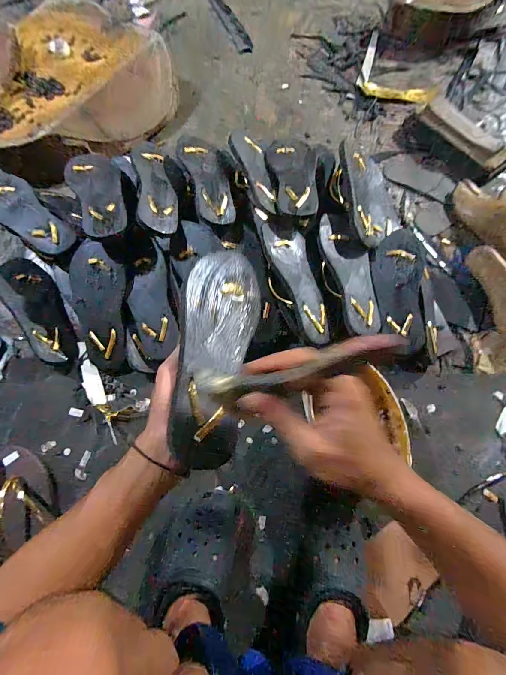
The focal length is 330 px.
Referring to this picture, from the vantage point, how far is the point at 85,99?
2.296 ft

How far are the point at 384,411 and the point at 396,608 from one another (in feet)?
1.01

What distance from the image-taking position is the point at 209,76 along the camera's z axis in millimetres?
836

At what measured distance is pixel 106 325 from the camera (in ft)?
1.92

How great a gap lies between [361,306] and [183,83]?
728 mm

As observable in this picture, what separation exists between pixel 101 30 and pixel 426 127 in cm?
81.9

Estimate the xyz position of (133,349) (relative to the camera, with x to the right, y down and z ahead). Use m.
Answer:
(-0.217, 0.021, 0.590)

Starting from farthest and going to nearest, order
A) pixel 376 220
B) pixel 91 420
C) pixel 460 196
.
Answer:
1. pixel 460 196
2. pixel 376 220
3. pixel 91 420

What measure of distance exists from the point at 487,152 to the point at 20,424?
1118 millimetres

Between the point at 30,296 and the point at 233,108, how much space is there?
65.6 cm

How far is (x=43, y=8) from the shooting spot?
835 mm

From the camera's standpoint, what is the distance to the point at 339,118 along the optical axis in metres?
0.82

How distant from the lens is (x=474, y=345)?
63.2 centimetres

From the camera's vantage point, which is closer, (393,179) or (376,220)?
(376,220)

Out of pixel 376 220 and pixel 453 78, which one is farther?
pixel 453 78

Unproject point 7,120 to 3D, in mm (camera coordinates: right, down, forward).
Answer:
(-556, -491, 737)

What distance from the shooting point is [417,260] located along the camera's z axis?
0.59 meters

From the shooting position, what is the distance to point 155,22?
890mm

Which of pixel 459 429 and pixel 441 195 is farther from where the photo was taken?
pixel 441 195

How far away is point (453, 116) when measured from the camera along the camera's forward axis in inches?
32.23

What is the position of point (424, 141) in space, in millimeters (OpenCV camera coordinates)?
(419, -479, 795)

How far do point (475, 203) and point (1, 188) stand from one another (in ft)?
3.12

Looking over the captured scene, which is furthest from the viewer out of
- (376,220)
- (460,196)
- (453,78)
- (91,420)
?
(453,78)
